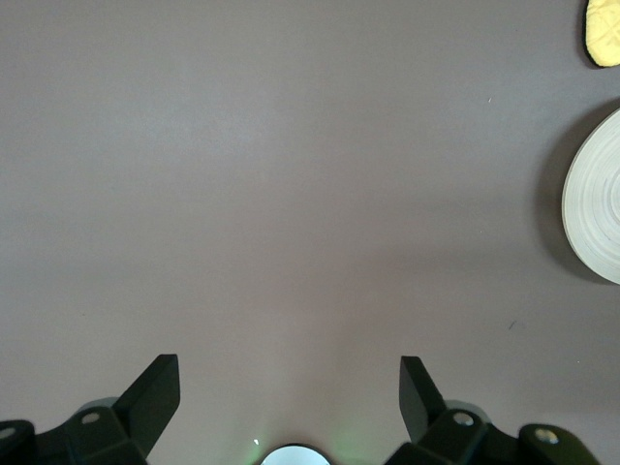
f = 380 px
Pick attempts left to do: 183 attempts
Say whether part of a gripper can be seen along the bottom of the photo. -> Yes, two dark gripper fingers show at the bottom.
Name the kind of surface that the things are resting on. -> A plain, smooth grey surface
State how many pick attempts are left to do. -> 183 attempts
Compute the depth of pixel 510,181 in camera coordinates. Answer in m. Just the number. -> 0.595
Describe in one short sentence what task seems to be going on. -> A gripper is held open over a nearly empty surface, perhaps about to pick something up.
